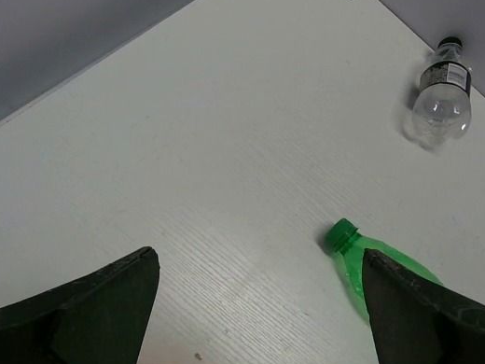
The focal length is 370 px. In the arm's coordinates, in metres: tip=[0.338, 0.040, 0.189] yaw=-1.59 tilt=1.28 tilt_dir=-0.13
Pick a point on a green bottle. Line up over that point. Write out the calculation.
Green bottle: pixel (346, 245)
Where the gripper would land: (193, 308)
Gap right in the picture ≈ 0.134 m
Gap up in the picture ≈ 0.062 m
Picture right, in the arm's axes = (cos(yaw), sin(yaw)) = (cos(-1.59), sin(-1.59)) = (-0.019, -1.000)
Picture up, in the arm's axes = (-sin(yaw), cos(yaw)) = (1.000, -0.019)
Move = gap right × picture right + gap up × picture up = 0.134 × (-0.019, -1.000) + 0.062 × (1.000, -0.019) = (0.059, -0.135) m
Goal = tip + move = (0.338, 0.040) + (0.059, -0.135) = (0.397, -0.095) m
Length of the move = √(0.059² + (-0.135)²) = 0.147 m
Lined up before the move (within 0.02 m)? 0.147 ≥ 0.02, so no
